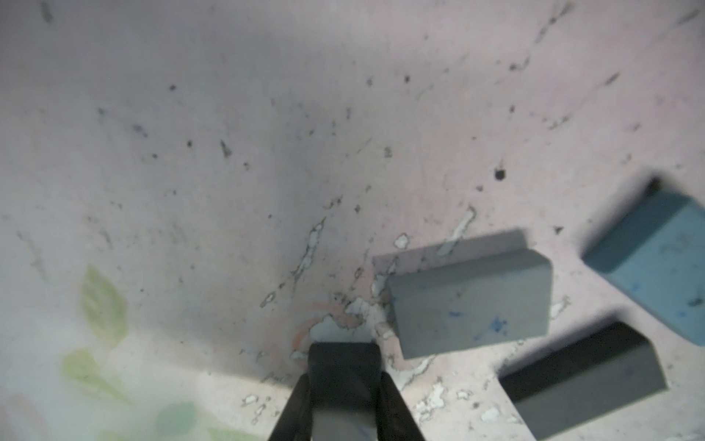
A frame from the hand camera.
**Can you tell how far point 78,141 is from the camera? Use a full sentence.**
The camera is separated from point 78,141 by 6.4 centimetres.

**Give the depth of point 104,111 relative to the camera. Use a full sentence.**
The depth of point 104,111 is 6.1 centimetres.

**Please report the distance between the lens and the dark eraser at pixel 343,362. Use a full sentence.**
The distance from the camera to the dark eraser at pixel 343,362 comes out to 8.3 centimetres.

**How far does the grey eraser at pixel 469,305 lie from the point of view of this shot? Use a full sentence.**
The grey eraser at pixel 469,305 lies at roughly 7.0 centimetres from the camera.

